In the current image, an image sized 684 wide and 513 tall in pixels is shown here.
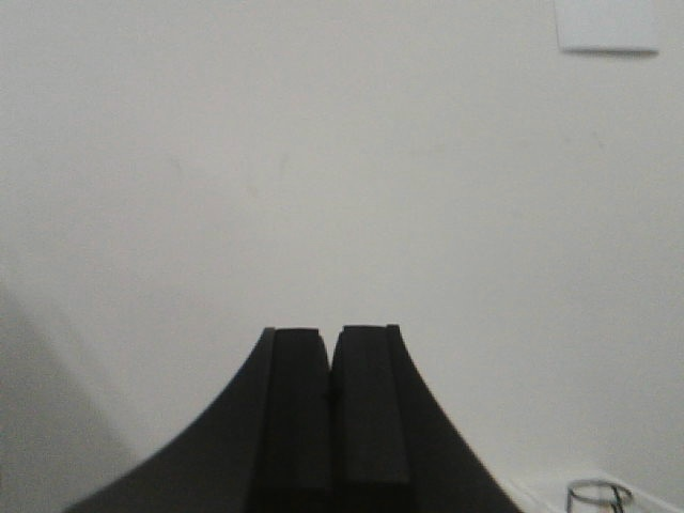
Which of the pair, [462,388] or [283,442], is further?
[462,388]

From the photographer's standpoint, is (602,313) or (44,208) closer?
(44,208)

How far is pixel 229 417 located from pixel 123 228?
76.7 cm

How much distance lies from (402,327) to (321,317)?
127 millimetres

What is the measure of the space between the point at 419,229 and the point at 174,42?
1.602 feet

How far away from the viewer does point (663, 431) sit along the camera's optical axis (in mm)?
904

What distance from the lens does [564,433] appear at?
34.45 inches

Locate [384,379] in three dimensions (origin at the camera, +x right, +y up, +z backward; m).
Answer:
(0.009, -0.025, -0.092)

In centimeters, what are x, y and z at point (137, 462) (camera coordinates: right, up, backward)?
(-25.4, -29.8, -69.8)

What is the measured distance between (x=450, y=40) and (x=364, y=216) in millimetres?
343

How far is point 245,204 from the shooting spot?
82.1cm

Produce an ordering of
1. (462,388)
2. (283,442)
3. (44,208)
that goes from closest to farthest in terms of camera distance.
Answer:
(283,442)
(44,208)
(462,388)

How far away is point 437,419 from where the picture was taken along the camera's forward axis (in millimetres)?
85

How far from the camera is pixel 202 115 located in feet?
2.69

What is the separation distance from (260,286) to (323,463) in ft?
2.45

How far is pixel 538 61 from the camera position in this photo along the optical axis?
0.93 metres

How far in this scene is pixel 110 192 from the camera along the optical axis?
2.589ft

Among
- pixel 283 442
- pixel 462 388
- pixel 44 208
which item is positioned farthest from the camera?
pixel 462 388

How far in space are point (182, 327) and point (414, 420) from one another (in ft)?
2.47

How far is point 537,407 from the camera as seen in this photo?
872 millimetres

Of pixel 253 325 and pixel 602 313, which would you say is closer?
pixel 253 325

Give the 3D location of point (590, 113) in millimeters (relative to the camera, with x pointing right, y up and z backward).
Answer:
(461, 217, -938)

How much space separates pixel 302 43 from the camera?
0.86 metres
